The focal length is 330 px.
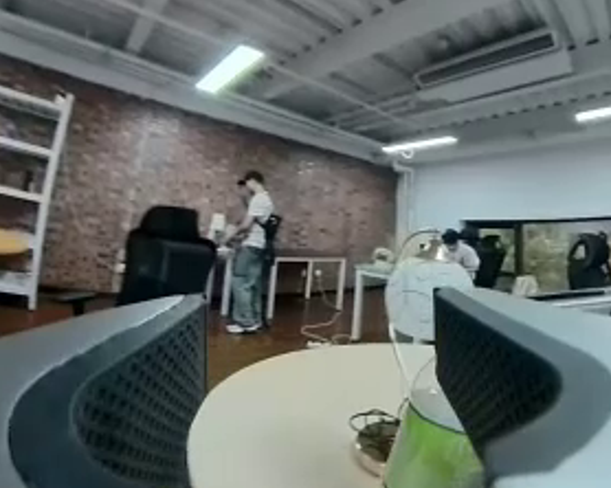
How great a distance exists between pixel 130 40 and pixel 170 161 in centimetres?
155.7

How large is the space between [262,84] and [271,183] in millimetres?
1501

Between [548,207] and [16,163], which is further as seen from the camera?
[548,207]

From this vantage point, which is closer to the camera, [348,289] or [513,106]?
[513,106]

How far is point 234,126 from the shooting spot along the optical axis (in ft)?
14.372

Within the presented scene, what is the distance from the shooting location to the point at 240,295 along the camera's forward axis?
3593 mm

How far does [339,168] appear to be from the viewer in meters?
5.718

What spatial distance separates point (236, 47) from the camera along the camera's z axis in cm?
218.6

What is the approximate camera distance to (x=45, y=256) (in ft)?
10.615

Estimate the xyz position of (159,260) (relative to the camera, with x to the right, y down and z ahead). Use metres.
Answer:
(-0.736, 0.109, 1.683)

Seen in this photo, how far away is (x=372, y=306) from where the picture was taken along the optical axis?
5.010m

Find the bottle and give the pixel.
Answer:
(427, 478)

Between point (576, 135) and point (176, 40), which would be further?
point (576, 135)

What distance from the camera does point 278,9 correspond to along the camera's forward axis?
8.093ft

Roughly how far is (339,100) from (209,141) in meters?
1.905

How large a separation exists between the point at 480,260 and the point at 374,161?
11.849 feet

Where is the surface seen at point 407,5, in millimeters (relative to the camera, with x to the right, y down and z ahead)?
(836, -1866, 2107)

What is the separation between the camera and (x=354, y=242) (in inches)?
242.19
